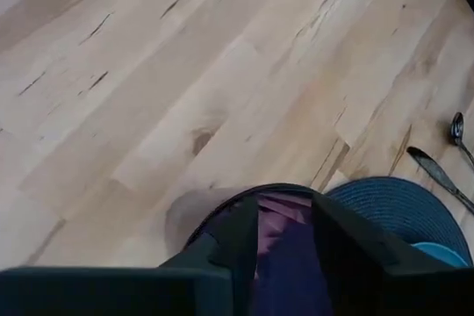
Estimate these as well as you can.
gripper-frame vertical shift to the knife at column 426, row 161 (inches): down by 3
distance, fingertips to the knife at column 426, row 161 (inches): 14
